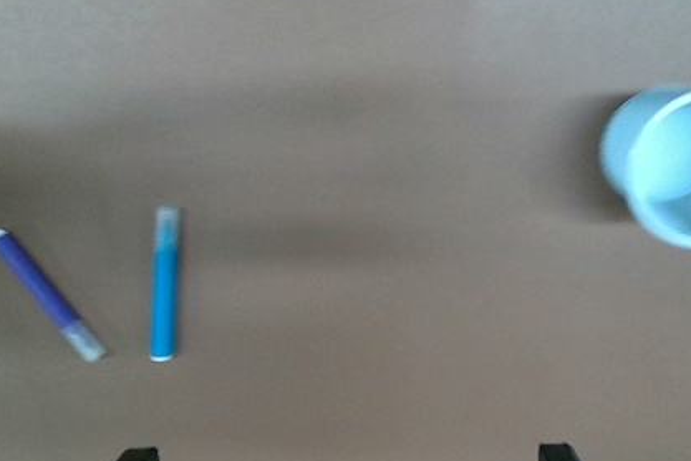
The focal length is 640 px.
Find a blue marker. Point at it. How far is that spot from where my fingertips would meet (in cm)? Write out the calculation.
Where the fingertips would meet: at (351, 456), depth ~ 16.4 cm
Blue marker: at (166, 221), depth ~ 50.3 cm
Ahead = object depth - fingertip depth = 50.3 - 16.4 = 33.9 cm
Right of the fingertips ~ -16.7 cm
Down from the fingertips ~ -6.1 cm
Total distance = sqrt(ahead**2 + right**2 + down**2) = sqrt(33.9**2 + (-16.7)**2 + (-6.1)**2) = 38.3 cm
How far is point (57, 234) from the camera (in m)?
0.520
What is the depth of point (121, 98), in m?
0.481
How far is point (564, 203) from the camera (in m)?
0.461
